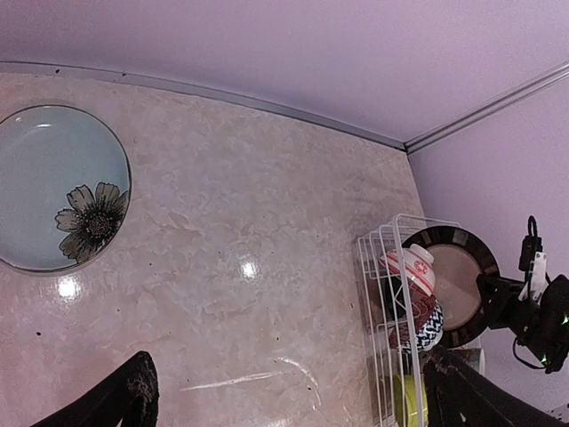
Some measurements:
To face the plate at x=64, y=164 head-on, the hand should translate 25.8 cm left and 0.7 cm up.
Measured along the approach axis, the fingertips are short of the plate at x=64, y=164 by 23.4 cm.
